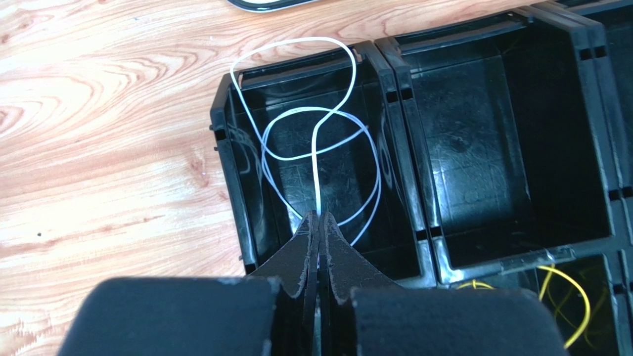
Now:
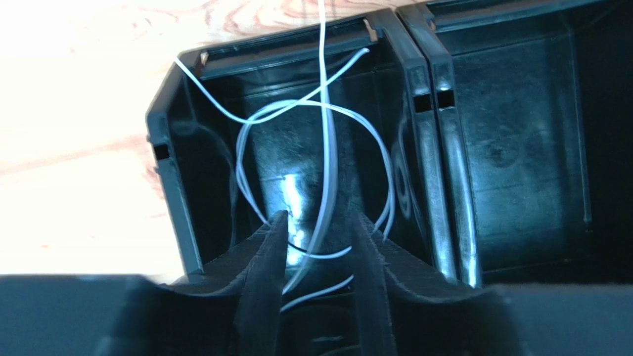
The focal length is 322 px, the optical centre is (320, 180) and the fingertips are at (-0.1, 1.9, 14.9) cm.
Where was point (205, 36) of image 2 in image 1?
[238, 64]
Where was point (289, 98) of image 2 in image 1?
[300, 106]
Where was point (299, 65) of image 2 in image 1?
[309, 80]
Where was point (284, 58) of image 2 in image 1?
[298, 75]
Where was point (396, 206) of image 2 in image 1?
[382, 183]
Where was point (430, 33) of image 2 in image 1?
[396, 54]
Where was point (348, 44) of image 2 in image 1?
[342, 64]
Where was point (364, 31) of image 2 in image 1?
[353, 55]
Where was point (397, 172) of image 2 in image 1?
[381, 154]
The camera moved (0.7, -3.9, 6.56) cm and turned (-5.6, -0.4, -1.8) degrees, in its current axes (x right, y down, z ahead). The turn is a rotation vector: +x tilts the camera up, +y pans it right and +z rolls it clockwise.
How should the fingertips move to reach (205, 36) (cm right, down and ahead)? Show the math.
In image 1: (238, 64)
Lens distortion: small
Corrected for the turn = (238, 64) rotated by (5.6, 0.4, 1.8) degrees = (241, 25)
Disparity in x = 241 - 205 = 36 px
Pixels from centre = 241 - 320 = -79 px
Depth = (focal length * move right - pixels from centre * move ahead) / disparity = (322 * 0.7 - (-79) * 6.56) / 36 = (225.4 - (-518.24)) / 36 = 743.64 / 36 = 20.7 cm
Right of the camera = (x - centre x) * depth / focal length = (205 - 320) * 20.7 / 322 = -7.4 cm
Down from the camera = (y - centre y) * depth / focal length = (36 - 180) * 20.7 / 322 = -9.3 cm
From the fingertips = (right, down, depth) - fingertips = (-7.4, -9.3, 20.7) - (-0.1, 1.9, 14.9) = (-7.3, -11.2, 5.8) cm
Between the fingers? no
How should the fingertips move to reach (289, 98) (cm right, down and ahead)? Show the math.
In image 1: (300, 106)
Lens distortion: small
Corrected for the turn = (300, 106) rotated by (5.6, 0.4, 1.8) degrees = (305, 71)
Disparity in y = 71 - 98 = -27 px
Pixels from centre = 71 - 180 = -109 px
Depth = (focal length * move down - pixels from centre * move ahead) / disparity = (322 * (-3.9) - (-109) * 6.56) / (-27) = (-1255.8 - (-715.04)) / (-27) = -540.76 / (-27) = 20.0 cm
Right of the camera = (x - centre x) * depth / focal length = (289 - 320) * 20.0 / 322 = -1.9 cm
Down from the camera = (y - centre y) * depth / focal length = (98 - 180) * 20.0 / 322 = -5.1 cm
From the fingertips = (right, down, depth) - fingertips = (-1.9, -5.1, 20.0) - (-0.1, 1.9, 14.9) = (-1.8, -7.0, 5.1) cm
Between the fingers? no
